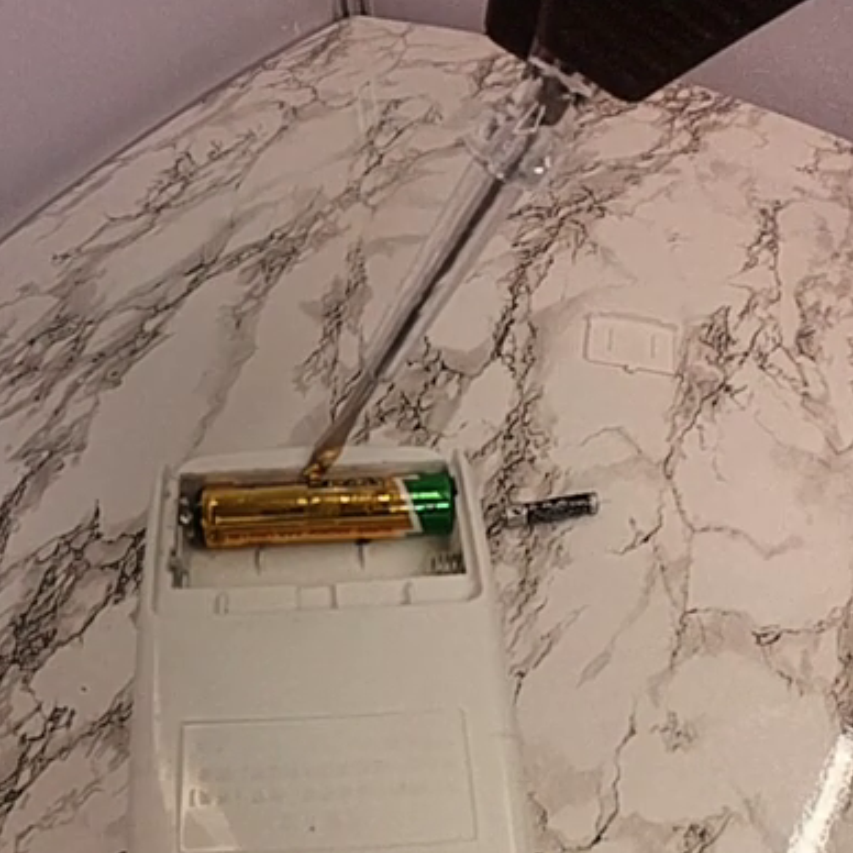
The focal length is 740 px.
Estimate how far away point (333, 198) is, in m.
0.477
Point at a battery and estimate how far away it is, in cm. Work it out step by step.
Pixel: (396, 504)
Edges: (197, 518), (454, 503)
Span in pixels = √((454 − 197)² + (518 − 503)²) = 257 px
Actual span ≈ 4.1 cm
Depth = focal length × actual span / span in pixels = 740 × 4.1 / 257 = 11.8 cm
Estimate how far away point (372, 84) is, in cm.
57.6
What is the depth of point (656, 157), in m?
0.464
